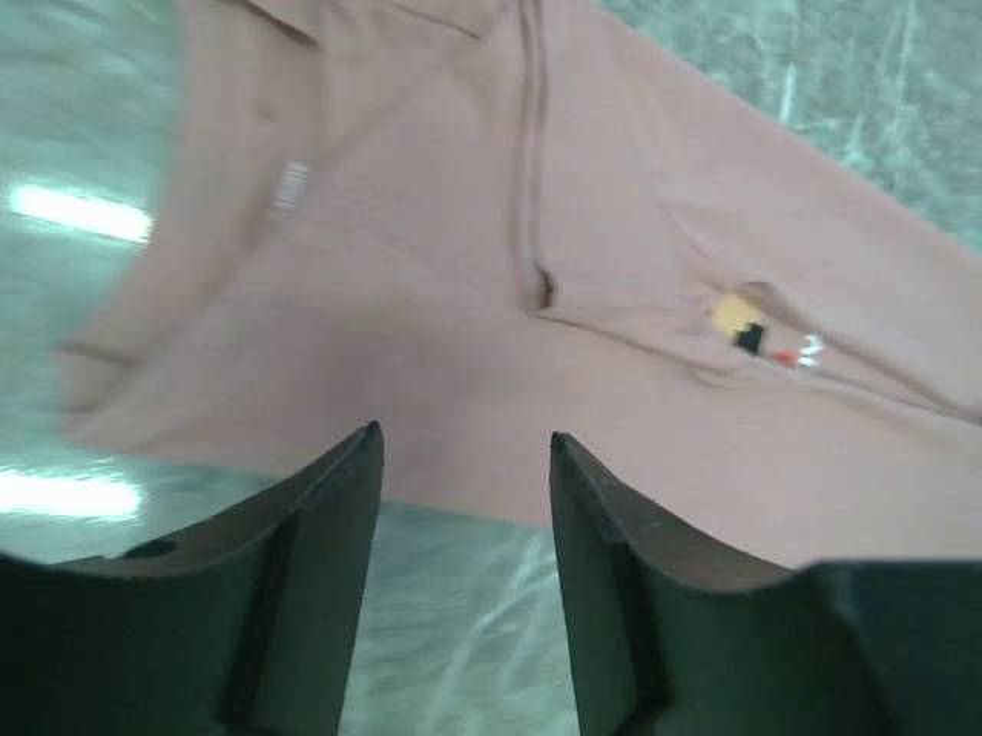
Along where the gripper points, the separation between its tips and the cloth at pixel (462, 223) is 123 mm.
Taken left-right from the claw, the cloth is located 7 mm to the left.
